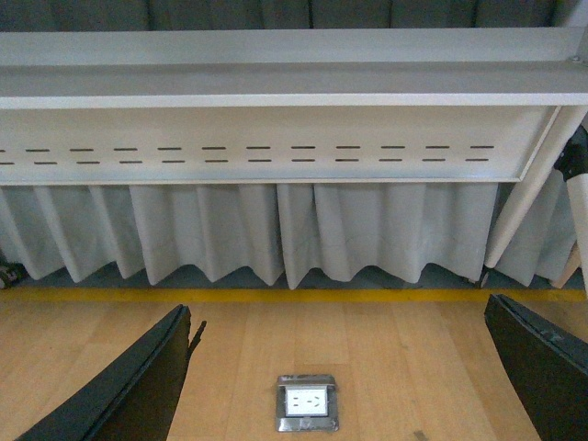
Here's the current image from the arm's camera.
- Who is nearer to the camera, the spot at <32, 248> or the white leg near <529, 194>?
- the white leg near <529, 194>
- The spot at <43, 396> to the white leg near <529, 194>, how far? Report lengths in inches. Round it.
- about 43 in
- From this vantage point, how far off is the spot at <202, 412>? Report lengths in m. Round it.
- about 0.69 m
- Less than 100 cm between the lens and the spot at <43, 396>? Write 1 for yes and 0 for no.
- 1
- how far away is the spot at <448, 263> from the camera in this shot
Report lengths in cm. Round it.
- about 92 cm
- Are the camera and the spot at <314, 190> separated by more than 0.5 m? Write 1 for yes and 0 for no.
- 1
